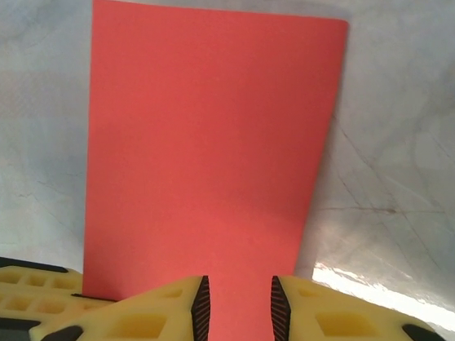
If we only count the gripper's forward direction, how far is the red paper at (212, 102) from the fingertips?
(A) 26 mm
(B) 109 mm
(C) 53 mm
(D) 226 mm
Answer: C
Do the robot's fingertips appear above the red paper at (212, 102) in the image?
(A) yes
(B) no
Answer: B
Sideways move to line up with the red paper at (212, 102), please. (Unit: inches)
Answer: Left: 0.4 in.
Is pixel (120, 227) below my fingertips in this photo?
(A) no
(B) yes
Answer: A
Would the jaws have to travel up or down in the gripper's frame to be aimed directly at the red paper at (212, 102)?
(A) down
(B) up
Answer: B
